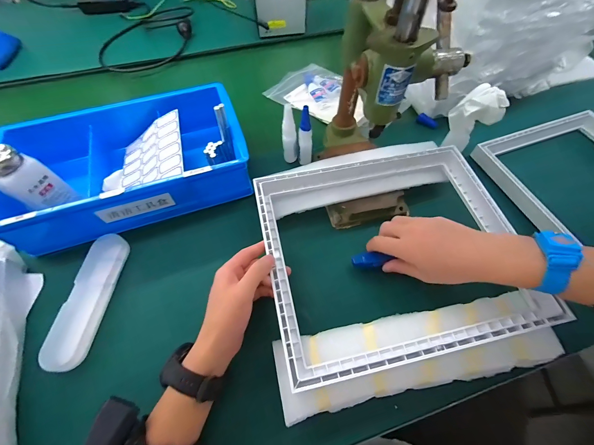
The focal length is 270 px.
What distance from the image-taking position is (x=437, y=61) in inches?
11.97

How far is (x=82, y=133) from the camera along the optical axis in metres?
0.452

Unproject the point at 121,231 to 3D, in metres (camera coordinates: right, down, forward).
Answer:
(-0.258, 0.013, 0.397)

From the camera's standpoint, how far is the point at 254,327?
35.5 cm

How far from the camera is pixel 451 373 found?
1.051 feet

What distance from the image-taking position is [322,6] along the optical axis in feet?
2.090

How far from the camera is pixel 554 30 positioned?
448 mm

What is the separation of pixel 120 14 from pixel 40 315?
78.7 cm

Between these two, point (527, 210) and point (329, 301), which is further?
point (527, 210)

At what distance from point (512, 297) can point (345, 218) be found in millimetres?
236

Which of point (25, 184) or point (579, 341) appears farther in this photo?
point (25, 184)

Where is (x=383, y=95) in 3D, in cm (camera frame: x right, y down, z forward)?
(9.6, -14.1, 30.0)

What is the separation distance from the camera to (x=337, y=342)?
1.040ft

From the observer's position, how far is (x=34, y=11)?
713mm

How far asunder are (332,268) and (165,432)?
263mm

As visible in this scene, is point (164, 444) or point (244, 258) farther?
point (244, 258)

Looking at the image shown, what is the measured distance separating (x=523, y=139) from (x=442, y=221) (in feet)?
1.654

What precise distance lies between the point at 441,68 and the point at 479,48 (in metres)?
0.179

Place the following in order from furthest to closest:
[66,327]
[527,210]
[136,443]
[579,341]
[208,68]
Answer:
[208,68] > [527,210] > [66,327] > [579,341] > [136,443]

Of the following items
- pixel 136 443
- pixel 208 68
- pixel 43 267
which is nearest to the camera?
pixel 136 443

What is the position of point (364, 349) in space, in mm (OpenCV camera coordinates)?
(78, 146, 310)

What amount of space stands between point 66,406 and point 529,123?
1.069 meters

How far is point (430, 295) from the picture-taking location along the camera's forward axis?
1.188 ft
